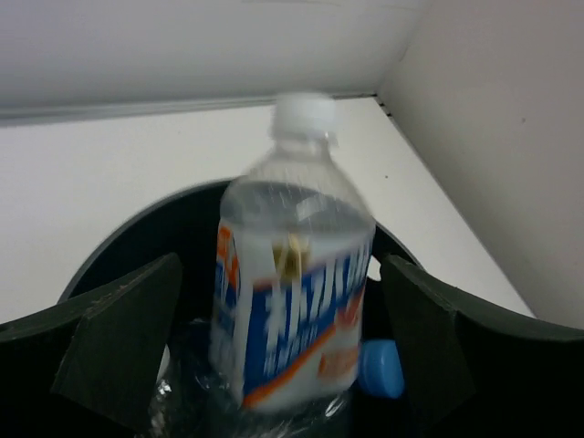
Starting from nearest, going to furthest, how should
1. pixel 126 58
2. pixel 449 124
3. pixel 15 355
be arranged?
pixel 15 355
pixel 126 58
pixel 449 124

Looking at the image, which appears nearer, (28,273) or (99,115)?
(28,273)

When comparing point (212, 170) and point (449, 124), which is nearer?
point (212, 170)

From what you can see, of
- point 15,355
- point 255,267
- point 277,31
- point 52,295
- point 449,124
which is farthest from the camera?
point 449,124

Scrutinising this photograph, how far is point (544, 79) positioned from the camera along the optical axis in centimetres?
53.7

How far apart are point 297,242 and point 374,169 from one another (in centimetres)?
49.5

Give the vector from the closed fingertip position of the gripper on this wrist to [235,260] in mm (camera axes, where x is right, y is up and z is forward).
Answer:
(-18, 1, 1)

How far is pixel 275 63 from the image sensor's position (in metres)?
0.60

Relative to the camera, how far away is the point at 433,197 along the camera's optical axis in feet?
2.04

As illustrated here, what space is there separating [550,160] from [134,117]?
63.5 centimetres

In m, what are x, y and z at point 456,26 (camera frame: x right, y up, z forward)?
(0.287, 0.342, 0.630)

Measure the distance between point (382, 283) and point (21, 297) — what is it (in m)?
0.36

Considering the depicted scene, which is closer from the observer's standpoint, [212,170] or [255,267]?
[255,267]

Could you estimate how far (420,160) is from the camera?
2.190 feet

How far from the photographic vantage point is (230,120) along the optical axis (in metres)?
0.56

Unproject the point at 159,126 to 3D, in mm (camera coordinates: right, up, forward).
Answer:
(-196, 134, 512)

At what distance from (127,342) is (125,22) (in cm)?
47.4

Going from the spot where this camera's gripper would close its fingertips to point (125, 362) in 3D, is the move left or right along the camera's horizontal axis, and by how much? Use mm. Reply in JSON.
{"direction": "left", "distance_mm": 42}

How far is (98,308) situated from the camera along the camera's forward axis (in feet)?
0.30

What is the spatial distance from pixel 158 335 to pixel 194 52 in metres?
0.50

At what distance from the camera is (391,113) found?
801 millimetres

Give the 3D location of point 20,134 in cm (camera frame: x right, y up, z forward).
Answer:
(-33.8, 10.4, 43.4)

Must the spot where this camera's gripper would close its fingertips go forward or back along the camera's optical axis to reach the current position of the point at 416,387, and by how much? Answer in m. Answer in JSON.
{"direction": "back", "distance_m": 0.039}

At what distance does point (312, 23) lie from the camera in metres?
0.57

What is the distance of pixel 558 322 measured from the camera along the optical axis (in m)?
0.60

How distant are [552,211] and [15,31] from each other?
2.547 feet

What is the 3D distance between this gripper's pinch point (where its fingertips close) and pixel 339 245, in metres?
0.03
